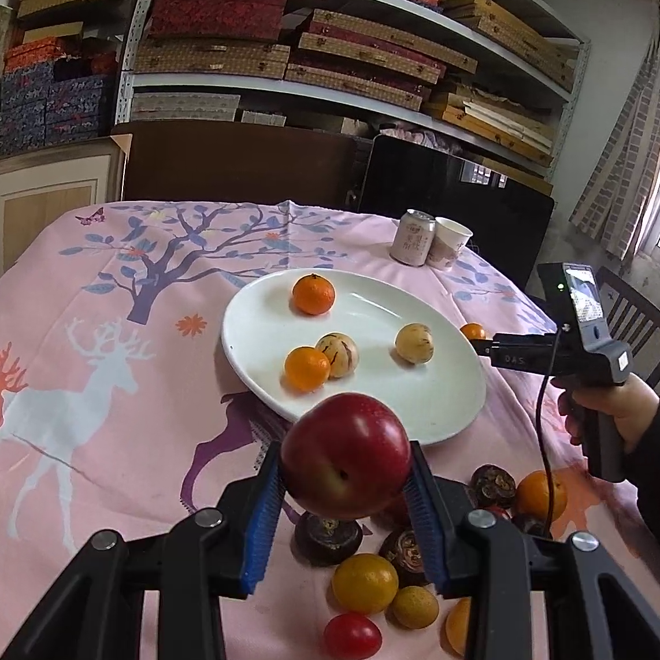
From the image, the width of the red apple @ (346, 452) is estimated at 4.0 cm.
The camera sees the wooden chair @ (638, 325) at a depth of 75.3 cm.
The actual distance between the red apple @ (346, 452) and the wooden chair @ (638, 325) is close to 107.5 cm.
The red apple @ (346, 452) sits 9.7 cm from the camera.
